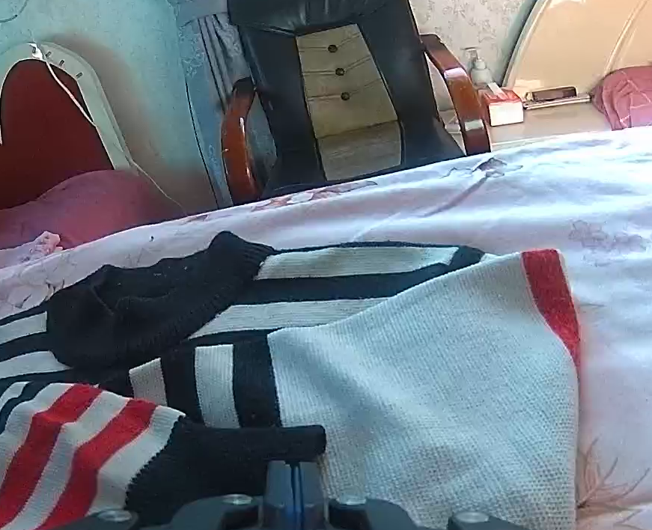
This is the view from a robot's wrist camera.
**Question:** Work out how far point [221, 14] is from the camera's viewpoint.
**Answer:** 134.3 cm

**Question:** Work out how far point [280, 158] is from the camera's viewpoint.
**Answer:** 145.7 cm

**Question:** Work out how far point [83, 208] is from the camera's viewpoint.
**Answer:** 144.9 cm

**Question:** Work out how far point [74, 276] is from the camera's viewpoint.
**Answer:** 40.2 cm

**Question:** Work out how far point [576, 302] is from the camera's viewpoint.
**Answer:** 24.9 cm

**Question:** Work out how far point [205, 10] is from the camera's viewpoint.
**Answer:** 133.0 cm

